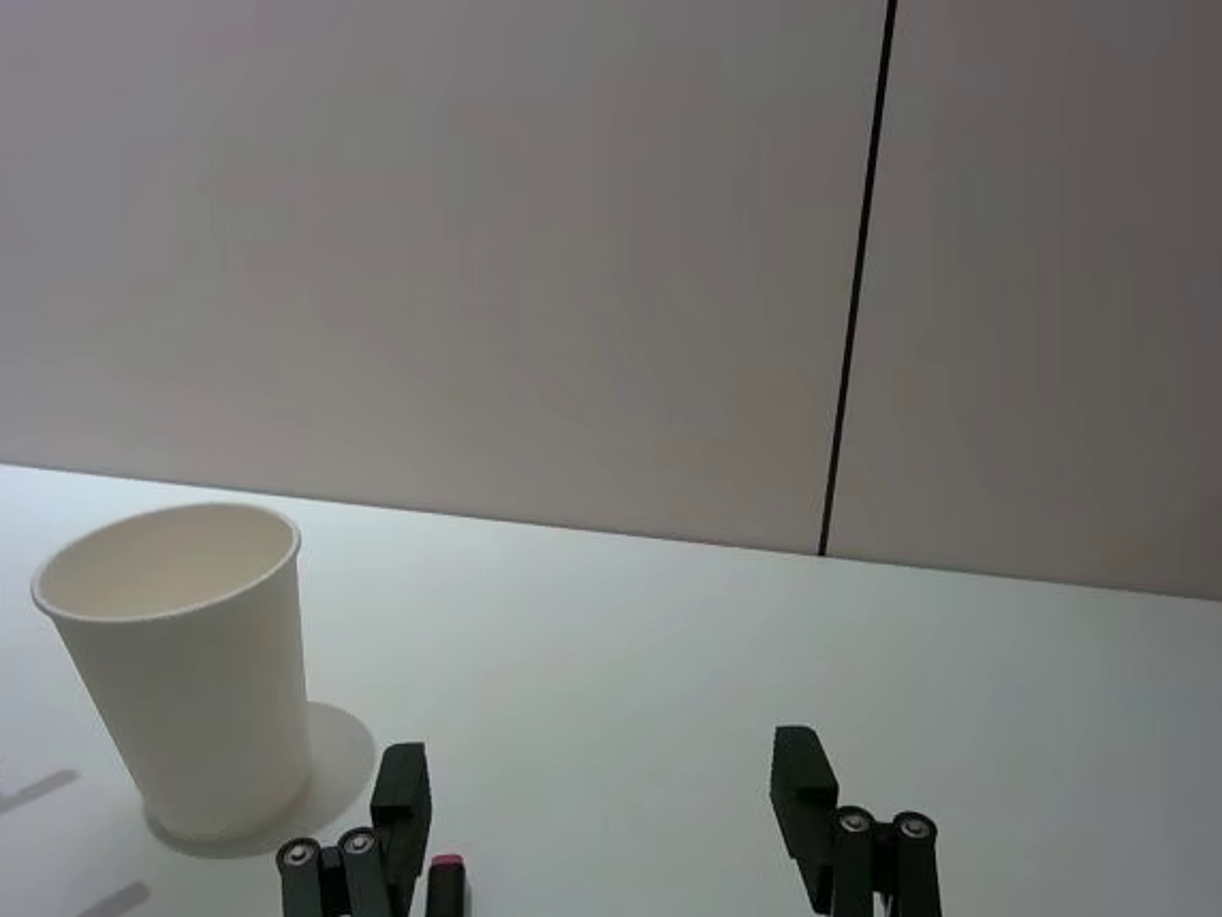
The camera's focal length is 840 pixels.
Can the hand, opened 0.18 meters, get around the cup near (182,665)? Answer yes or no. yes
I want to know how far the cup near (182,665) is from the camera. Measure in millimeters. 276 millimeters or so.
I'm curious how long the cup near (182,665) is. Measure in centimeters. It comes to about 13.1 centimeters.
